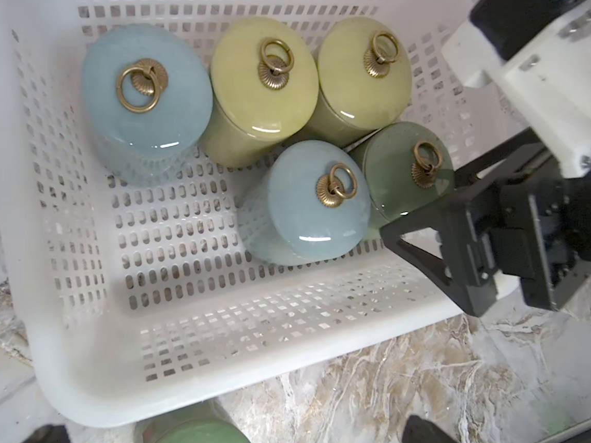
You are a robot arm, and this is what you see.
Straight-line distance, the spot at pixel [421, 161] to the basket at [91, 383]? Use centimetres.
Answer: 25.1 cm
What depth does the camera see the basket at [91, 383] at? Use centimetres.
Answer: 16.4 cm
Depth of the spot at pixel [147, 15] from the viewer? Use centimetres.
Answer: 24.5 cm
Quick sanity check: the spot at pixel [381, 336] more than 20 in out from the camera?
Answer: no
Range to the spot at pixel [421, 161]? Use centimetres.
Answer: 26.9 cm
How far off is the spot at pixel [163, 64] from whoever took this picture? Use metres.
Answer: 0.201 m
